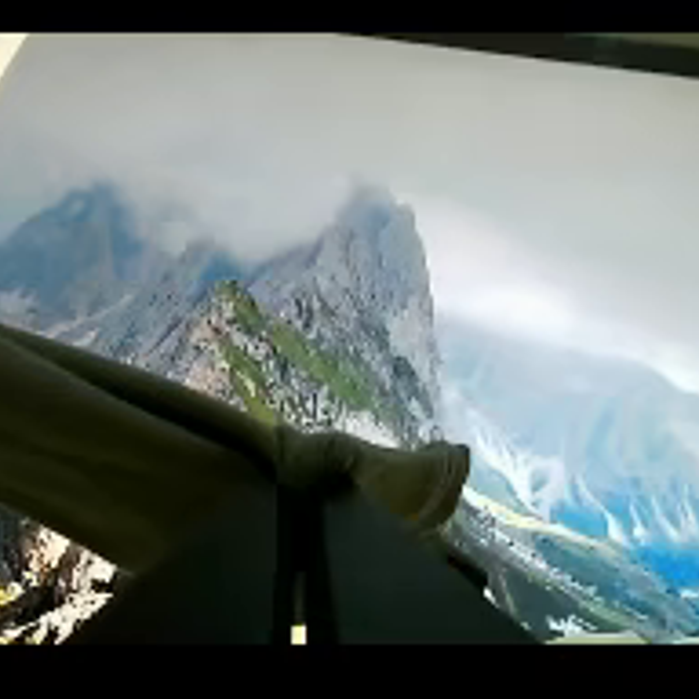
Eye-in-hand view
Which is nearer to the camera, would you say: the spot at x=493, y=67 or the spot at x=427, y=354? spot at x=427, y=354
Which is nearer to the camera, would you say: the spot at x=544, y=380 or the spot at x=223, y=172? spot at x=544, y=380
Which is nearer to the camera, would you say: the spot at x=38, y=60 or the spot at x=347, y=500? spot at x=347, y=500
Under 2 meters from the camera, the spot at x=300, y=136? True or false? true
